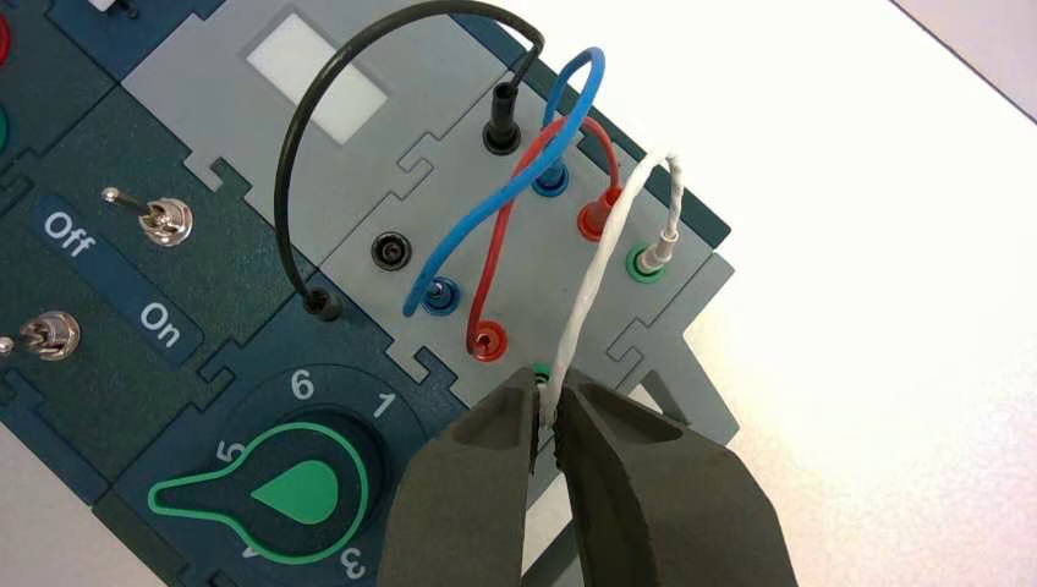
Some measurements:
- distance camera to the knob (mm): 153
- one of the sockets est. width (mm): 14
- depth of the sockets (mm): 180
